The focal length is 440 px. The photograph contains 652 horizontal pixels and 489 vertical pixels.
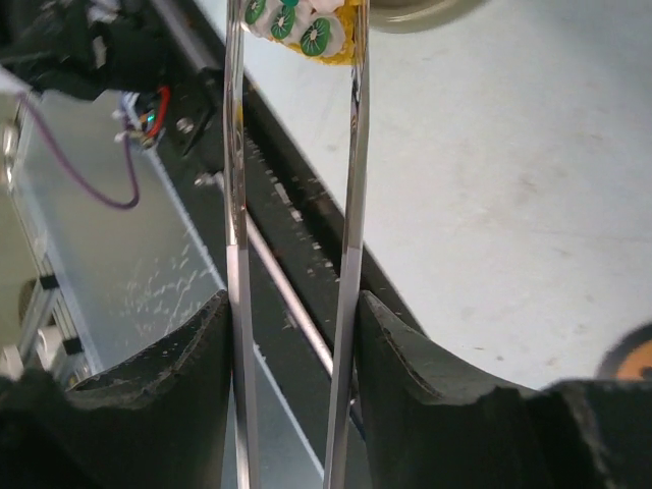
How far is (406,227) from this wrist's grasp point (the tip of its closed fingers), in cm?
16.2

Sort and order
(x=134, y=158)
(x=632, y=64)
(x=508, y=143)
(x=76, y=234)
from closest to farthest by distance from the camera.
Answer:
(x=632, y=64)
(x=508, y=143)
(x=134, y=158)
(x=76, y=234)

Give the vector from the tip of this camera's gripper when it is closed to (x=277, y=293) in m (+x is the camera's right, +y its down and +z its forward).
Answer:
(-0.031, 0.024, 0.224)

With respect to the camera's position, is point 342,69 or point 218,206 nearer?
point 342,69

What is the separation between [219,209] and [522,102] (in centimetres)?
26.8

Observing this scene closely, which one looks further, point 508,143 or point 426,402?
point 508,143

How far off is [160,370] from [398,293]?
239 mm

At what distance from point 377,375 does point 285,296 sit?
0.886 ft

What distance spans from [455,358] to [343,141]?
0.810ft

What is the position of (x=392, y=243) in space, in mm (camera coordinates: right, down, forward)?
(45, 0, 303)

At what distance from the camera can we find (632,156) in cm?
21.6

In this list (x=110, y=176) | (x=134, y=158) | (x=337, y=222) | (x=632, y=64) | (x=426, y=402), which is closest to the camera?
(x=426, y=402)

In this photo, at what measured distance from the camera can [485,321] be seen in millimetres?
270

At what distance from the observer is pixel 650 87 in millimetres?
209

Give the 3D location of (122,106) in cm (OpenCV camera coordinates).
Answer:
(-23.9, -16.2, 49.7)

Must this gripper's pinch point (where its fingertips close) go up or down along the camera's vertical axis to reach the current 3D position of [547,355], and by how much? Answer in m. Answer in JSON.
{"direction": "down", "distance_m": 0.043}

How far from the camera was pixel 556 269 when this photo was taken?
242 millimetres

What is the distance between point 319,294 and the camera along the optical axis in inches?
13.69

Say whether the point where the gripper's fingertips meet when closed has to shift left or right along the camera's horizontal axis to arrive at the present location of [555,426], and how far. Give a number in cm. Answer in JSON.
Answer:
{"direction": "right", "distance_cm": 3.1}

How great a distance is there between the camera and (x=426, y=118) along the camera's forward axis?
10.90 inches

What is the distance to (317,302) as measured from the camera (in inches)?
13.77

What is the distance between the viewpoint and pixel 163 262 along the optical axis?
0.485 m

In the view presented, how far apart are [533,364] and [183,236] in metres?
0.340

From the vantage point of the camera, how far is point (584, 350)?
9.40 inches

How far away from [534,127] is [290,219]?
0.614ft

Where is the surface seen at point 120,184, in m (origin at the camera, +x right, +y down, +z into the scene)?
(-0.258, -0.075, 0.533)

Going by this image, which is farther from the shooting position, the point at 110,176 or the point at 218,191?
the point at 110,176
